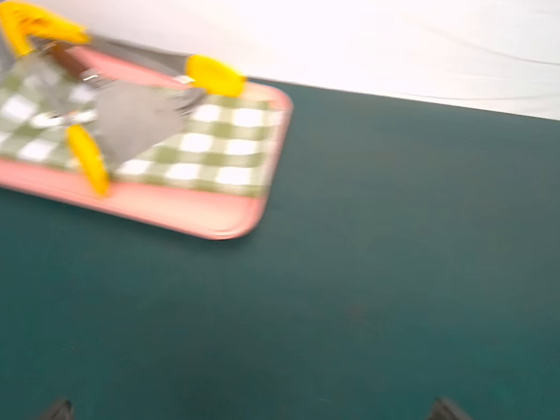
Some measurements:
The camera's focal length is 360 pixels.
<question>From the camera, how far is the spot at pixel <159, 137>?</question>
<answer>I'd estimate 14.3 inches.</answer>
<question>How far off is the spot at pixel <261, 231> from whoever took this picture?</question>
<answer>12.5 inches, roughly.</answer>
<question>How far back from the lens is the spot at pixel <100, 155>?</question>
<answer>Approximately 13.0 inches.</answer>
